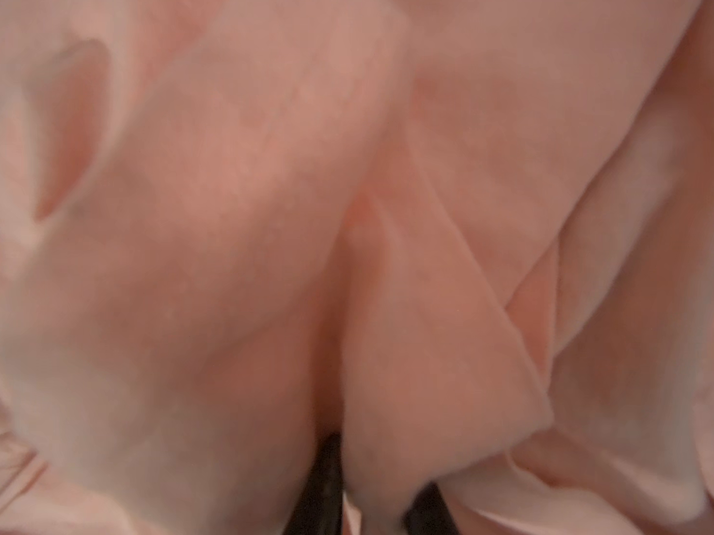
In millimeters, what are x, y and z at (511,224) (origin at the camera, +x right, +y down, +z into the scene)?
(39, -10, 82)

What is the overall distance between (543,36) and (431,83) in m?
0.03

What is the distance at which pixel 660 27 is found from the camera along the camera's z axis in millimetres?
69

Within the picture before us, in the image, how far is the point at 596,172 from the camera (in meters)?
0.08

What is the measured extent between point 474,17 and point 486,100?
0.02 metres

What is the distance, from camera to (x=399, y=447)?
0.265 ft

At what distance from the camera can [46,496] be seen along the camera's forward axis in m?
0.11

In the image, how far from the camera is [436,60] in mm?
73

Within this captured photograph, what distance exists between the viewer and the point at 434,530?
2.41 inches

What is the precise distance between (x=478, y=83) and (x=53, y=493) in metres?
0.17

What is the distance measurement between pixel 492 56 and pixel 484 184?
0.088 ft

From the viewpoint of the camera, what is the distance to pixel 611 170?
7.7cm

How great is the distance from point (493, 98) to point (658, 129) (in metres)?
0.04

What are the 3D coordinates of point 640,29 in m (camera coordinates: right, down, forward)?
(0.063, -0.049, 0.070)

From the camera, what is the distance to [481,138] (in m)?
0.08

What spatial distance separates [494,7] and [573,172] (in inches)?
1.56

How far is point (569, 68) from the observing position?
0.07 meters

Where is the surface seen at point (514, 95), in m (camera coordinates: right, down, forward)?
(0.037, -0.038, 0.075)
